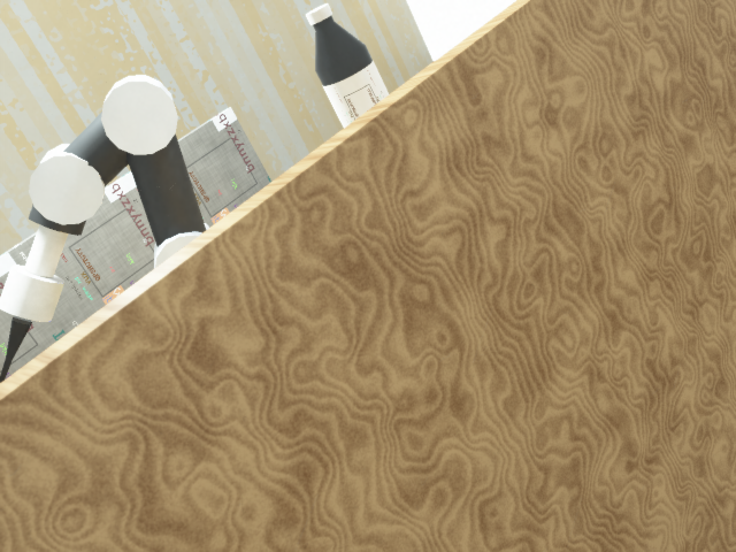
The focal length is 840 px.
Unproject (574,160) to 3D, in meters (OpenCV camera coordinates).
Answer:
(0.142, -0.080, 0.576)

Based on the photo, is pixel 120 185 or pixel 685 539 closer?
pixel 685 539

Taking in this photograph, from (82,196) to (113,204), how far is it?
1.367 feet

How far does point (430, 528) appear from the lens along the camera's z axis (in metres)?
0.490

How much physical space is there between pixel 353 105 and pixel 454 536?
2.101 feet

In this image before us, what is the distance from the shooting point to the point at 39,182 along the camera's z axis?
120.2 centimetres

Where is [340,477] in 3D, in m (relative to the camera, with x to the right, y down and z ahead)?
(-0.014, 0.108, 0.447)

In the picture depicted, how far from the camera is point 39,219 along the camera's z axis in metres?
1.232

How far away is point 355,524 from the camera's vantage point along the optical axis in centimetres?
45.4

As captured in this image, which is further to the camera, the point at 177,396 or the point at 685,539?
the point at 685,539

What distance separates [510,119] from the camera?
0.532 metres

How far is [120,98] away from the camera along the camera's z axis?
3.779ft

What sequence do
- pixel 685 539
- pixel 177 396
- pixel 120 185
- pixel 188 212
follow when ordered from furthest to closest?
pixel 120 185
pixel 188 212
pixel 685 539
pixel 177 396

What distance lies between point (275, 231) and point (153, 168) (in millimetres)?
842

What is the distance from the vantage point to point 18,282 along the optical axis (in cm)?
123.7

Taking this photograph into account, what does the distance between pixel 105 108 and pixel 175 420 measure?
867 mm

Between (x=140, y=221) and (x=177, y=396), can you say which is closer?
(x=177, y=396)

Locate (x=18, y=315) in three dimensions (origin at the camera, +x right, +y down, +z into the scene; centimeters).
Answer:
(-51.7, 5.9, 123.9)

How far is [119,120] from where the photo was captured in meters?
1.160

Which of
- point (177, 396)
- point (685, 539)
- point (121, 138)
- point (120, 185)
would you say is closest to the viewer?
point (177, 396)

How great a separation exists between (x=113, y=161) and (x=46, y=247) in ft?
0.559

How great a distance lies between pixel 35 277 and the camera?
1.239 metres

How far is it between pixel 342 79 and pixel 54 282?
1.845ft
